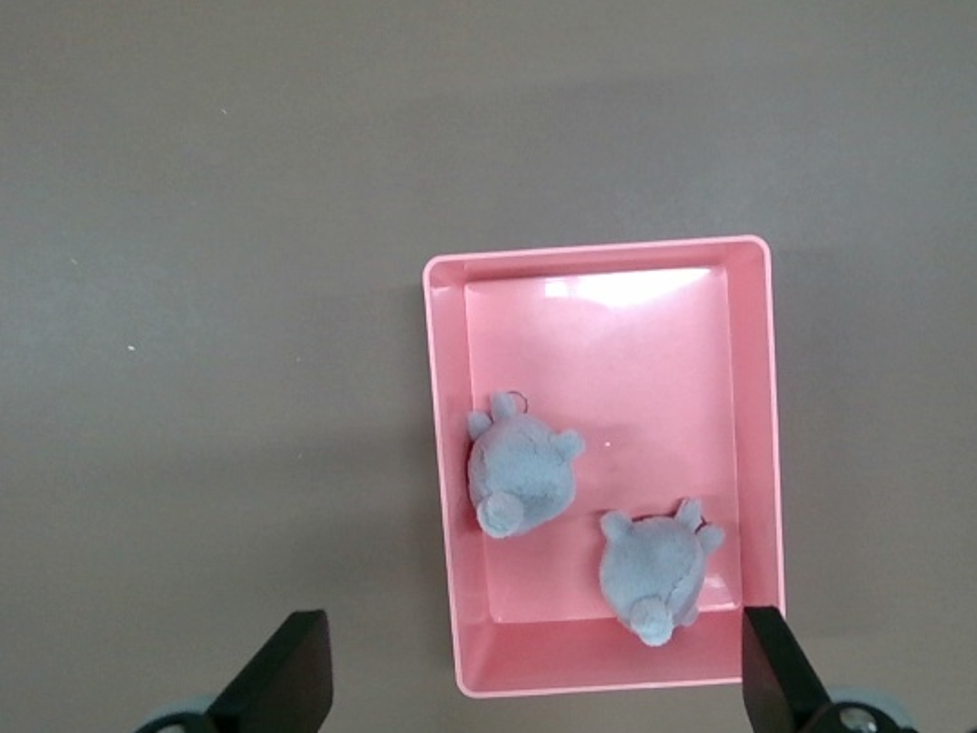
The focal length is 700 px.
- How far is the pale grey-blue plush toy located at (x=519, y=461) from me, looking through this camera, in cm?
- 52.3 centimeters.
- how far is the pink bin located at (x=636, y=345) away from the gripper tips
(in cm)
- 43.3 centimeters.
- Looking at the image, how far left or right of the fingertips is the pale grey-blue plush toy located at (x=519, y=461), in cm?
- 3.3 centimeters left.
